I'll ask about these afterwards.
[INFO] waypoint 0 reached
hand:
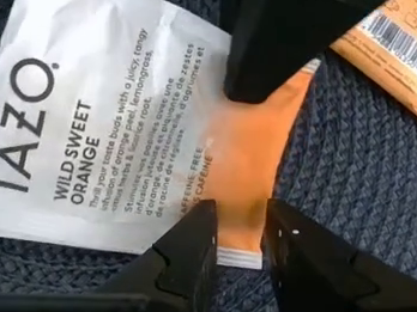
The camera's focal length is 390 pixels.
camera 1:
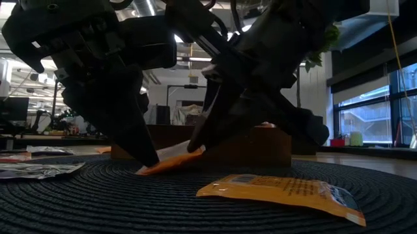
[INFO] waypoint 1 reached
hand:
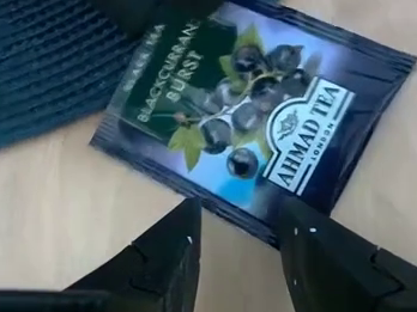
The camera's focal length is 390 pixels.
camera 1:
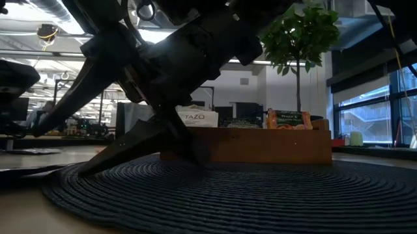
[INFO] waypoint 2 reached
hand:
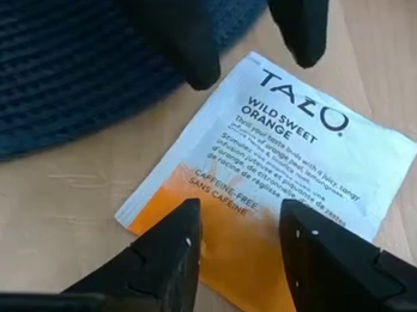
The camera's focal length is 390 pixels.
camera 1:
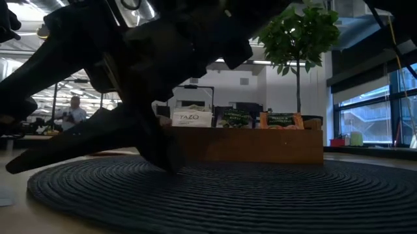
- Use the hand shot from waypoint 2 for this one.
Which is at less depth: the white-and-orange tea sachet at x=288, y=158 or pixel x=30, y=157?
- Pixel x=30, y=157.
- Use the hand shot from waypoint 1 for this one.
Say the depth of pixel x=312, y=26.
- 12.4 cm.
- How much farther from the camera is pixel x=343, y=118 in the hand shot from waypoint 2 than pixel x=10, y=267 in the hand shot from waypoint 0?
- 4.3 cm.
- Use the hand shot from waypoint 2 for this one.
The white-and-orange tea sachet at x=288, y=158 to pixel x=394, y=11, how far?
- 10.3 cm.
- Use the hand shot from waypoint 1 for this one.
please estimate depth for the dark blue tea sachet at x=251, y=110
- 11.7 cm.
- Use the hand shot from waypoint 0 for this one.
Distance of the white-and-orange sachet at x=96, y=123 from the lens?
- 10.3 cm.
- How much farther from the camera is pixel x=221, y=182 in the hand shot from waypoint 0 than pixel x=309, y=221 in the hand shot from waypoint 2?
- 2.9 cm.
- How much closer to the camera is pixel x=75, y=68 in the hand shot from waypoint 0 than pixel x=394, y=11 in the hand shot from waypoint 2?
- 8.0 cm.
